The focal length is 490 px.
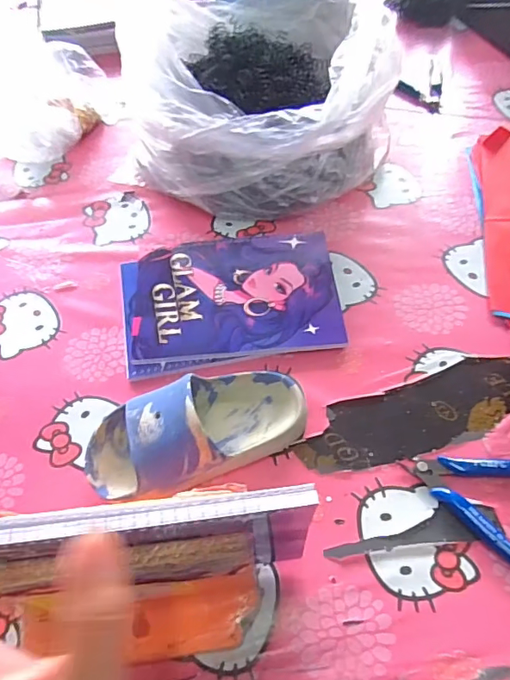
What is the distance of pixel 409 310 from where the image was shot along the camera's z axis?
1.576ft

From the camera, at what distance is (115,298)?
498 mm

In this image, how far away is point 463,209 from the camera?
0.560 m

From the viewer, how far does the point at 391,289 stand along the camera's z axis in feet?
1.637

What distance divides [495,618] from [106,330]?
39.3 cm

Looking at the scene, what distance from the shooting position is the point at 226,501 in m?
0.224

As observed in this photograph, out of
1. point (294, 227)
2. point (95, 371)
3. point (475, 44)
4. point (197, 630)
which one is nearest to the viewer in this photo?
point (197, 630)

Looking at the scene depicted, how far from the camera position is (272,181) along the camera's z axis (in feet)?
1.710

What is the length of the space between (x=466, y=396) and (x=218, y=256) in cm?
27.2

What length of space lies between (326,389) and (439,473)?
112 millimetres

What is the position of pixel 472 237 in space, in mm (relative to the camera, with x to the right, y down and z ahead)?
(229, -108, 533)

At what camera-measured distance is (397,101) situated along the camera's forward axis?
0.686m

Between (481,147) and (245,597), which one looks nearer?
(245,597)

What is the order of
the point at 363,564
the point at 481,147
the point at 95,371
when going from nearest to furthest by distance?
the point at 363,564
the point at 95,371
the point at 481,147

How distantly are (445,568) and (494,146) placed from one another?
491mm

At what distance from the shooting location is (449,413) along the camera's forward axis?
41.5 cm

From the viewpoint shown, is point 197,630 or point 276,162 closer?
point 197,630

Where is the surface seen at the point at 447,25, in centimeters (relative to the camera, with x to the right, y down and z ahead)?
(30.9, -50.4, 82.6)

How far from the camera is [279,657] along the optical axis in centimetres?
31.4

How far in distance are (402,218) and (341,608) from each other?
0.406 m

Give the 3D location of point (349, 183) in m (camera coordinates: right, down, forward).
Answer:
(0.106, -0.176, 0.567)

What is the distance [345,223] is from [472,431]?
265 millimetres

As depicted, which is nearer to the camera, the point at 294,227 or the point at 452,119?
the point at 294,227
